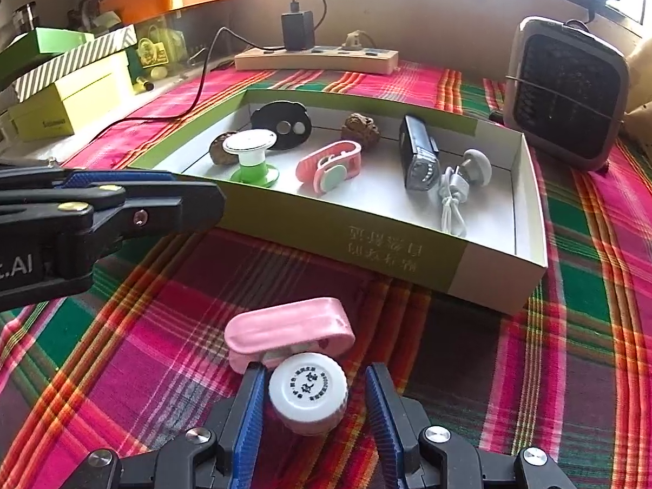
How much is the width of the pink clip at <286, 331>? Reply in plain English.

Close to 2 cm.

Please report the distance between the lens and the pink clip at <286, 331>. Reply in plain English.

That's 12 cm.

Estimate the distance from the camera to the white round cap at <308, 393>. Reply in plain English.

Maybe 11 cm.

What's the biggest dimension of the pink clip at <286, 331>? Reply in plain English.

around 5 cm

